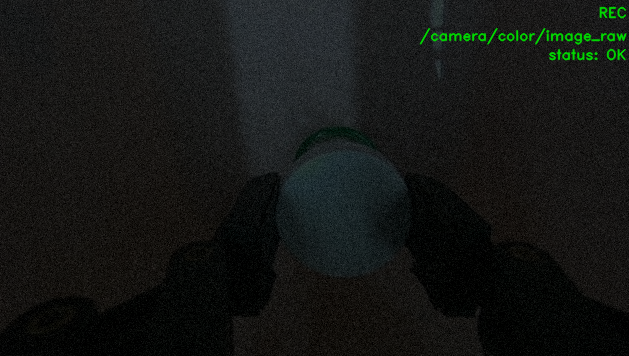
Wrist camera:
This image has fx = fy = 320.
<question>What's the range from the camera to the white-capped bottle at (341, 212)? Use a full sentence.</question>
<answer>The image puts the white-capped bottle at (341, 212) at a depth of 0.086m.</answer>
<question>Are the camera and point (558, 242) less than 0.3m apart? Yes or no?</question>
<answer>yes</answer>
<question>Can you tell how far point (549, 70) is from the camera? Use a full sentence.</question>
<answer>Point (549, 70) has a depth from the camera of 0.154m.</answer>
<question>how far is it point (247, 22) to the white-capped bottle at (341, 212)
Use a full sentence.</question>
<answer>Between point (247, 22) and the white-capped bottle at (341, 212), the distance is 0.100m.</answer>
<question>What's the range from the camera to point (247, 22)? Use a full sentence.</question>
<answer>From the lens, point (247, 22) is about 0.139m away.</answer>
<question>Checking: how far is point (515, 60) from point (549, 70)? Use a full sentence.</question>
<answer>distance from point (515, 60) to point (549, 70) is roughly 0.019m</answer>
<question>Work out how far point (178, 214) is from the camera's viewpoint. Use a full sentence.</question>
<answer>The camera sees point (178, 214) at a depth of 0.167m.</answer>
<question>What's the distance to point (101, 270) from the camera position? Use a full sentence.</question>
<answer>Measured from the camera, point (101, 270) is 0.175m away.</answer>
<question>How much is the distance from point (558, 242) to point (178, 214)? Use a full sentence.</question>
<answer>Point (558, 242) and point (178, 214) sit about 0.215m from each other.</answer>
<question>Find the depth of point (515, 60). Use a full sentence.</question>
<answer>The camera sees point (515, 60) at a depth of 0.151m.</answer>
